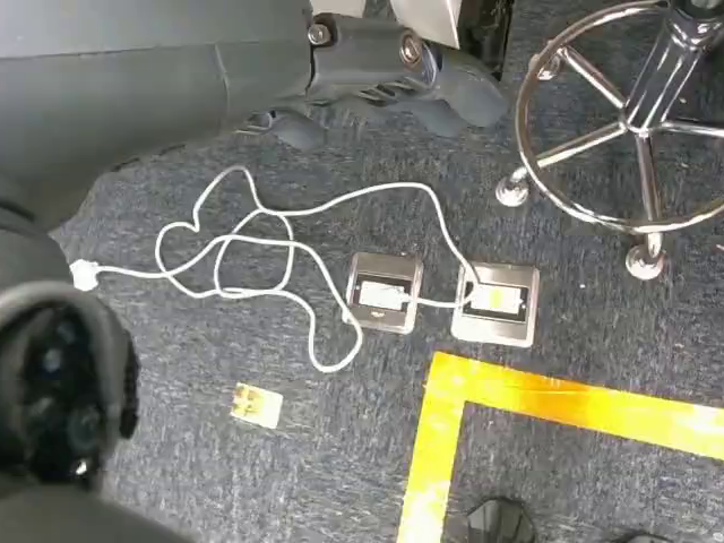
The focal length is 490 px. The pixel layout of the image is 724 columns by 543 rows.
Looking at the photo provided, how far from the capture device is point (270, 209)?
777 mm

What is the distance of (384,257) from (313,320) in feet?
0.448

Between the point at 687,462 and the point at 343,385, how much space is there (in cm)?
42.5

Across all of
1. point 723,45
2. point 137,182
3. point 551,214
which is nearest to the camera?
point 723,45

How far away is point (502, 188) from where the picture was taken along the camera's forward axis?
0.648 m

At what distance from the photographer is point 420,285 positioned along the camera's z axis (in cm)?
67.0

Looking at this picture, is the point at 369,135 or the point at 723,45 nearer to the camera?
the point at 723,45

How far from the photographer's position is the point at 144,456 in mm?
761

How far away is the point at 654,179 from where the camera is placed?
53.4 centimetres

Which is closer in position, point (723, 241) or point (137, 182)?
point (723, 241)

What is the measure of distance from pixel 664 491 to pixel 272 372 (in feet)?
1.705

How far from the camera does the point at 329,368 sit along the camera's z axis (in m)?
0.688

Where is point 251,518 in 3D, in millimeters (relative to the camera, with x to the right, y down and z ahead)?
(-154, 347, 684)

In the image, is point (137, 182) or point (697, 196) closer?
point (697, 196)

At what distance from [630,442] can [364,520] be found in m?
0.346

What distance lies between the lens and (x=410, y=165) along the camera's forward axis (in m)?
0.711

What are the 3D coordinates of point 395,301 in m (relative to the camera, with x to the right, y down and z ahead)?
(0.047, 0.042, 0.676)

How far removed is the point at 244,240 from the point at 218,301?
104mm

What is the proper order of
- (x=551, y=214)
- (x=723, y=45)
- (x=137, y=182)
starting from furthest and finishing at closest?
(x=137, y=182) → (x=551, y=214) → (x=723, y=45)

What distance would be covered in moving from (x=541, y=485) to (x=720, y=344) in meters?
0.266

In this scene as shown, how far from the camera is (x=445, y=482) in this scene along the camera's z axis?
60.7cm

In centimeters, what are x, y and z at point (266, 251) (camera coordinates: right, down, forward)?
(-14.7, -3.0, 76.3)

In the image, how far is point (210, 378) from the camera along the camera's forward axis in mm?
747
